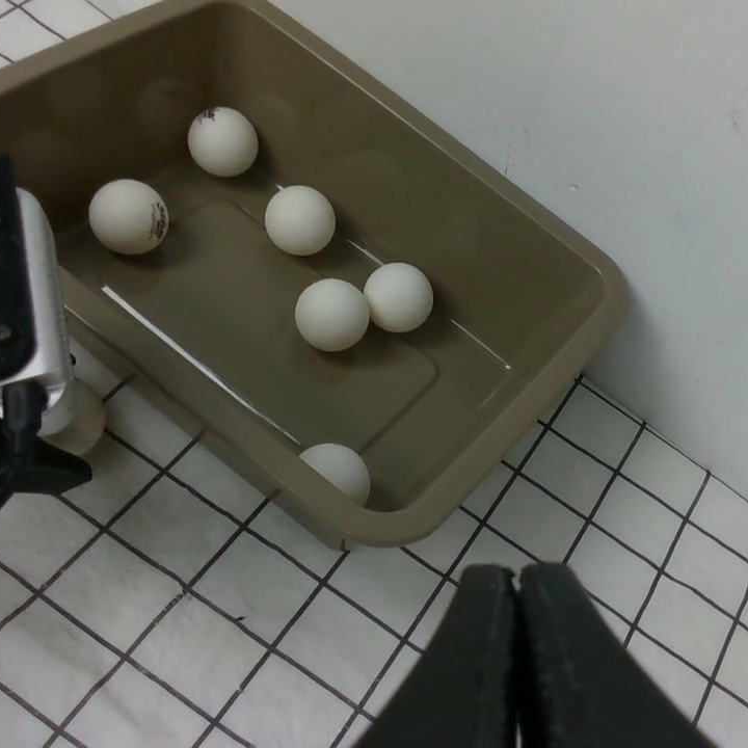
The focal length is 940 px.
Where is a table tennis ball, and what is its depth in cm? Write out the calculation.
Position in the image: (127, 209)
Edge pixels: (128, 179), (128, 254)
Span in the image = 254 - 179 = 75 px
Real span ≈ 4.0 cm
Distance from the camera = focal length * real span / span in the image = 940 * 4.0 / 75 = 50.1 cm
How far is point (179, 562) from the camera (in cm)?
43.8
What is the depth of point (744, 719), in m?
0.484
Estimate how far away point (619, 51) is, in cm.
44.4
